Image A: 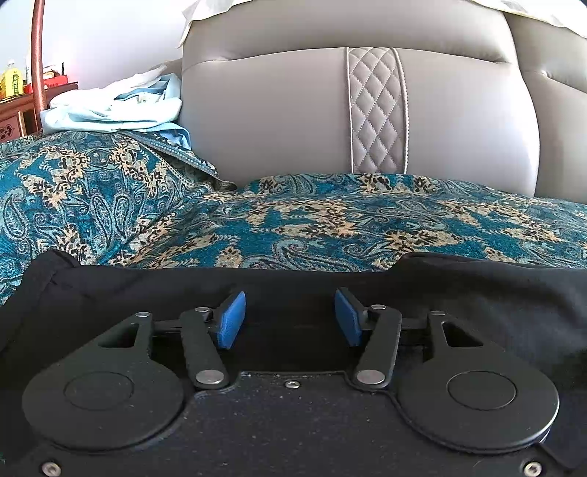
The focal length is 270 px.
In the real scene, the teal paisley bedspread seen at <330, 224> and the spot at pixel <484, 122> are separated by 330 mm, point to point.
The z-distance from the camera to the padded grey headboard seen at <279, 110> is 399 mm.
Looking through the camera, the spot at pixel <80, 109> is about 339 mm away.
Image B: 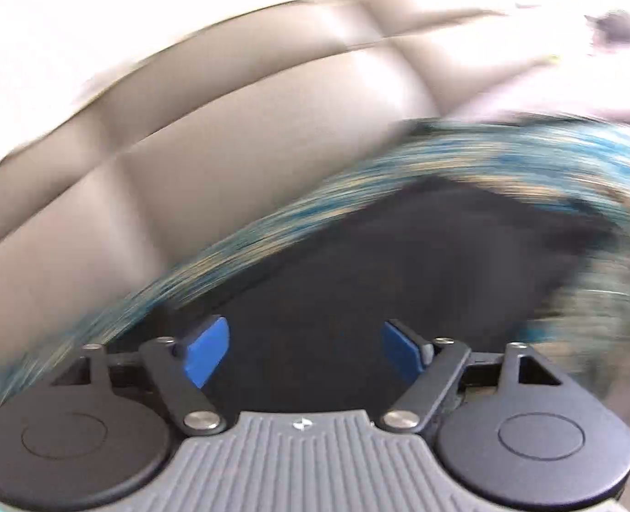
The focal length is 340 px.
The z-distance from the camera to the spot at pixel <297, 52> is 635 mm.
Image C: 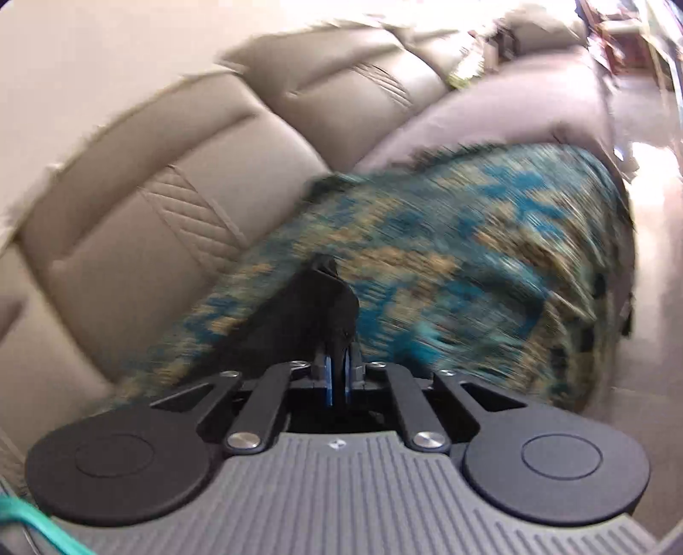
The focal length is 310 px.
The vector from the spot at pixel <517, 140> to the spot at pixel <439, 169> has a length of 142 mm.
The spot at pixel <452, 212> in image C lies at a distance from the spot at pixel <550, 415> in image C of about 244 mm.
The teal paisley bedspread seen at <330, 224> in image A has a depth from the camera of 265 mm.
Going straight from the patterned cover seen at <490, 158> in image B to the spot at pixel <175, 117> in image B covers 549 mm.
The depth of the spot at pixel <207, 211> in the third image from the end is 333 mm.
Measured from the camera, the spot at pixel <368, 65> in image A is 355 mm away.
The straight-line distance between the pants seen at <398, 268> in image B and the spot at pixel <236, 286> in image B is 140 mm.
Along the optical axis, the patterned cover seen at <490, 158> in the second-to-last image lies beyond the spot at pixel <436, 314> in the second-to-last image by 151 mm.
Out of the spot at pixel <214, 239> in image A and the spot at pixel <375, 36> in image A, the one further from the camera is the spot at pixel <375, 36> in image A.
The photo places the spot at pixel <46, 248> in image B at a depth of 481 mm.
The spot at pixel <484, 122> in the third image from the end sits 335 mm from the camera.
